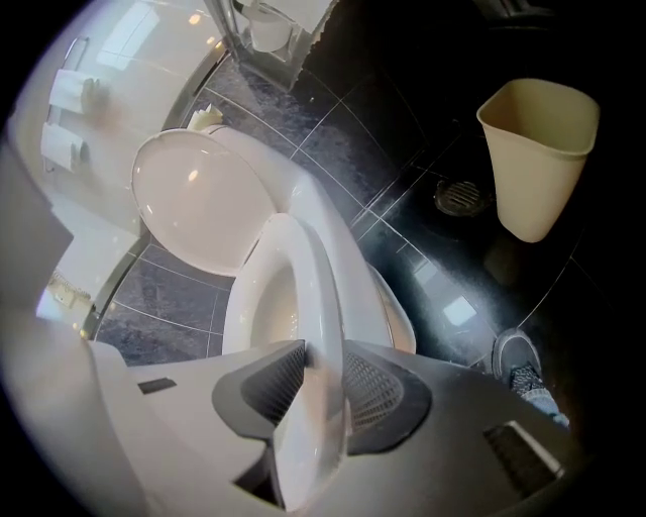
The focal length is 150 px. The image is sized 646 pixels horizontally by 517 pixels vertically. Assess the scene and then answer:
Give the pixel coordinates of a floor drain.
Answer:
[462, 195]

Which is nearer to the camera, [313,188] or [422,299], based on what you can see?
[313,188]

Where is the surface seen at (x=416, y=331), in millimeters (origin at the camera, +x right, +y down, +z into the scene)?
(276, 201, 392)

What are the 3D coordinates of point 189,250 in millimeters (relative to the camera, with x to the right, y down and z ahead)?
(-395, -39, 361)

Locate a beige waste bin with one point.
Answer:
[540,152]

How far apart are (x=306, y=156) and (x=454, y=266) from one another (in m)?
0.616

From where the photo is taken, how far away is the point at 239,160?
261 millimetres

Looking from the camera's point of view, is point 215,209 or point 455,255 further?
point 455,255

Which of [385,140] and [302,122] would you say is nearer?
[302,122]

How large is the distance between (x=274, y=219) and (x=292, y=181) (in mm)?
141

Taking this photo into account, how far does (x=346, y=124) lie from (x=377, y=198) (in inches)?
13.82

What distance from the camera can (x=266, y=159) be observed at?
316mm

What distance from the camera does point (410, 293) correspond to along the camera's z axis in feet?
1.467

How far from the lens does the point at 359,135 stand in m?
0.474

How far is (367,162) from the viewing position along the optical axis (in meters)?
0.554

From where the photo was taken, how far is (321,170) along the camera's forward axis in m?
0.541

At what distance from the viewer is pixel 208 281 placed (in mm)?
641

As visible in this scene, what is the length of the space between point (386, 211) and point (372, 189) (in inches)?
4.99

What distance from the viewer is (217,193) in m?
0.295
